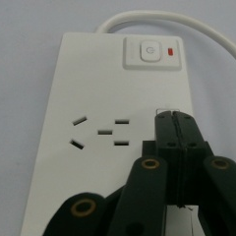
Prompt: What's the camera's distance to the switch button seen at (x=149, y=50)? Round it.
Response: 6 in

